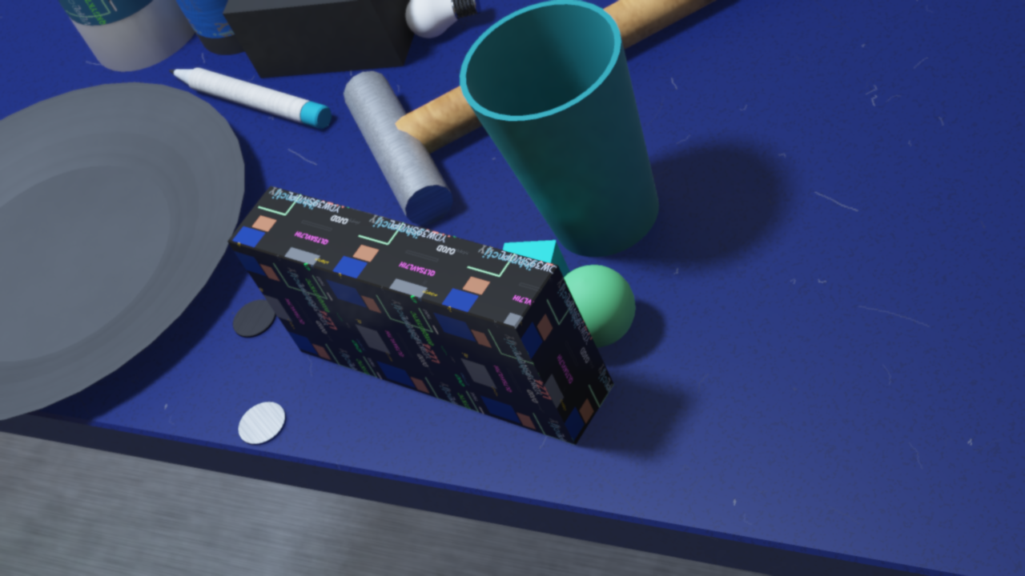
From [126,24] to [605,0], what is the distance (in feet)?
0.985

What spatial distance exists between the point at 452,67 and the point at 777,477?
0.359m

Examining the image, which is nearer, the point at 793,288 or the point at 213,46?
the point at 793,288

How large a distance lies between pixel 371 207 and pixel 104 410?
0.180 m

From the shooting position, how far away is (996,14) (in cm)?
94.9

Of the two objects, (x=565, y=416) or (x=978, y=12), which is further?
(x=978, y=12)

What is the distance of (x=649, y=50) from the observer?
3.335ft

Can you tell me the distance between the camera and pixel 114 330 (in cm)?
99.9

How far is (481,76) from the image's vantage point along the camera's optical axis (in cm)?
89.1

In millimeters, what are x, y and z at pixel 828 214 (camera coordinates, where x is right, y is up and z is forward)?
(155, 36, 901)

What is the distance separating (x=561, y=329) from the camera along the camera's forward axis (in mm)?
825

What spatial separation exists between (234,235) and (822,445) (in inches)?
11.70

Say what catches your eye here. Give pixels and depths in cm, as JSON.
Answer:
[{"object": "coin", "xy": [262, 423], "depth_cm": 93.0}, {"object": "marker", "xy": [256, 97], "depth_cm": 108.2}]

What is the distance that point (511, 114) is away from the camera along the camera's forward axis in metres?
0.914

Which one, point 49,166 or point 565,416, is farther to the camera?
point 49,166

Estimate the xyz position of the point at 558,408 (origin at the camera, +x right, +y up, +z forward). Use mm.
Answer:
(21, -55, 839)

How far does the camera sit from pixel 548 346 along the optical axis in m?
0.820

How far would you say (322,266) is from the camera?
2.810 feet
